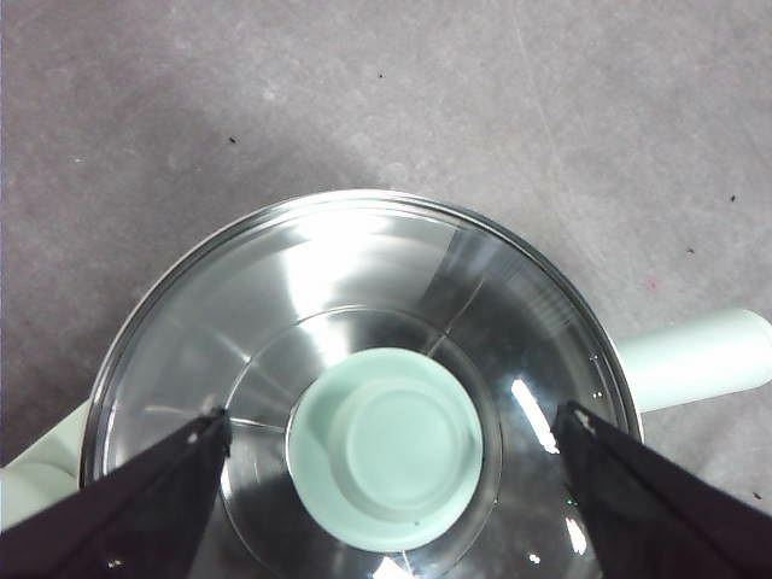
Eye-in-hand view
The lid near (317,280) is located 73mm from the end effector's fingertips.
